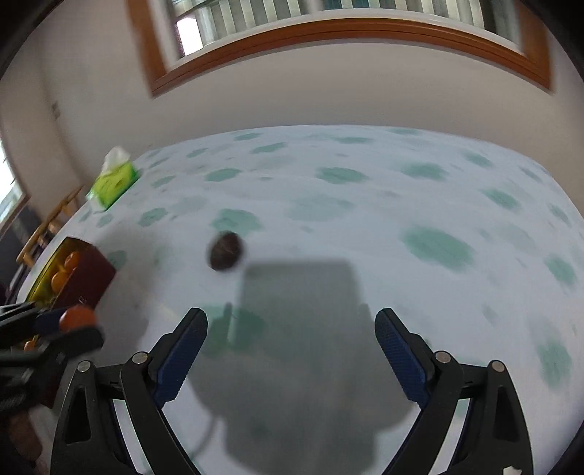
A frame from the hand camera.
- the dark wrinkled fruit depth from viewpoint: 179 mm
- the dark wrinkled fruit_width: 36 mm
